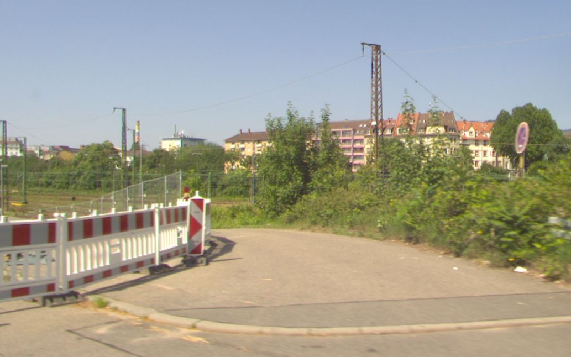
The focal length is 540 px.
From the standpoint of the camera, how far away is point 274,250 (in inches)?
479

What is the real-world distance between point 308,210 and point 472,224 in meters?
9.85

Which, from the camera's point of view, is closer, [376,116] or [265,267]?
[265,267]

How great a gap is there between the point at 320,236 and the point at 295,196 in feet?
28.4

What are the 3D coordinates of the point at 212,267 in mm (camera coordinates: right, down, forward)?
(-1248, 1513, 9934)

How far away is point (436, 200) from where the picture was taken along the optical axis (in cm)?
1194

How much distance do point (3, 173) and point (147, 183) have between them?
24844 mm

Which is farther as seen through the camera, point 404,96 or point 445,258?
point 404,96

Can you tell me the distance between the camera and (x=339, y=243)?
13.2 m

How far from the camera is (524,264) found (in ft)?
27.6

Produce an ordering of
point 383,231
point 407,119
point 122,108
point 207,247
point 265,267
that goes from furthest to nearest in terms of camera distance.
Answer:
point 122,108 → point 407,119 → point 383,231 → point 207,247 → point 265,267

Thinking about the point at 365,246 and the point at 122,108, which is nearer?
the point at 365,246

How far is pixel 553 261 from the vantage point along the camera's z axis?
752cm

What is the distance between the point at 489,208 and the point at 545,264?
1.71 m

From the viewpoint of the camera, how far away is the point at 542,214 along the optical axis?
841 centimetres

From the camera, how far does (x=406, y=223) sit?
12270mm

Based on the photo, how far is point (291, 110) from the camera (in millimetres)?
25260

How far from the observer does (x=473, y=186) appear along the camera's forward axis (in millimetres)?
11378

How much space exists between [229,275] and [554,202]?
5441 mm

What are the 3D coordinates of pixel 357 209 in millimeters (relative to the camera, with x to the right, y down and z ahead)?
(2396, 976, 17697)

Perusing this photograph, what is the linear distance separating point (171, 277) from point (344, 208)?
32.5 feet

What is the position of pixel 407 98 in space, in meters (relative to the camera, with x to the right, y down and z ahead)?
(4.04, -2.56, 17.56)

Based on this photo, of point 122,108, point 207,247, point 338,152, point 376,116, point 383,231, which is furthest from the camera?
point 122,108
